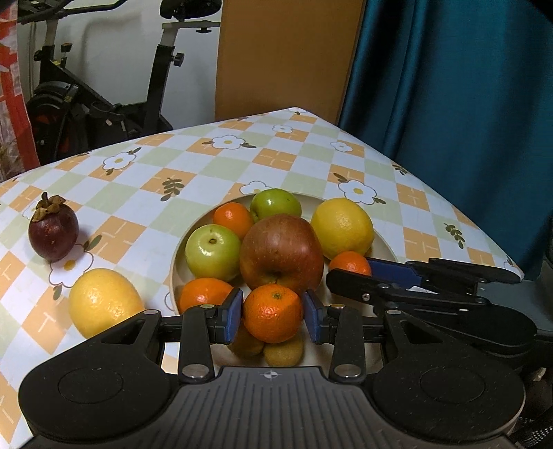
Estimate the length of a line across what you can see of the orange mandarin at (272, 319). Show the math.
Actual span ≈ 3.5 cm
Edge pixels: (270, 345), (275, 283)
Apparent span = √((275 - 270)² + (345 - 283)²) = 62 px
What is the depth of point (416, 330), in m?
0.074
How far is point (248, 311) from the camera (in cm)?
13.5
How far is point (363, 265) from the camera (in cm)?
17.9
